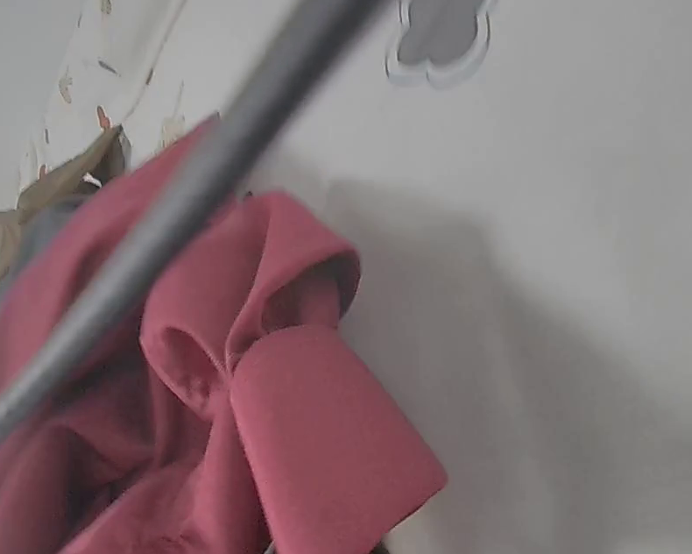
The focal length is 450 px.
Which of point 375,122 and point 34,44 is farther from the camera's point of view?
point 34,44

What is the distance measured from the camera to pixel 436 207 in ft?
0.41

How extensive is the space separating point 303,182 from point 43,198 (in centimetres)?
47.7

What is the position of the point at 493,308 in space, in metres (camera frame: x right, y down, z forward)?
(0.036, 0.007, 0.109)

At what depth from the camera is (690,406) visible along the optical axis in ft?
0.23

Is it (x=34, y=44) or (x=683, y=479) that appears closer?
(x=683, y=479)

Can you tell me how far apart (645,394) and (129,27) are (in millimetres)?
597

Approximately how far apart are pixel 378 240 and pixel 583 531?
0.323 feet

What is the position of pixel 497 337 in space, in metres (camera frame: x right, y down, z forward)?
(0.037, 0.015, 0.107)

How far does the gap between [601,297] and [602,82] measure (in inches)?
1.85

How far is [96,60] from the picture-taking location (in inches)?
23.70

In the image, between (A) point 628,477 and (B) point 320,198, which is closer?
(A) point 628,477

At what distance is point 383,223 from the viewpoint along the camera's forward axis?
0.469ft

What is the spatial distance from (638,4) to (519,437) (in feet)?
0.33

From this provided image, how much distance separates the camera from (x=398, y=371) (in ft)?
0.43

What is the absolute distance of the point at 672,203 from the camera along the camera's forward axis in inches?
3.03

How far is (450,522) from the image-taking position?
0.361ft

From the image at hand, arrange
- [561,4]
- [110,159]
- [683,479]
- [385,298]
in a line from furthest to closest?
[110,159], [385,298], [561,4], [683,479]

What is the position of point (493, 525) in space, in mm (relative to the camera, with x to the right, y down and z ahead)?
(37, 60, 100)

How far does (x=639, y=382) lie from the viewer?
0.08m

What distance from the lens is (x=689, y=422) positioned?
0.231 ft

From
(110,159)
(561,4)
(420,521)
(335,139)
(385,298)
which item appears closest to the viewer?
(561,4)

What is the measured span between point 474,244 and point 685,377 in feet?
0.19
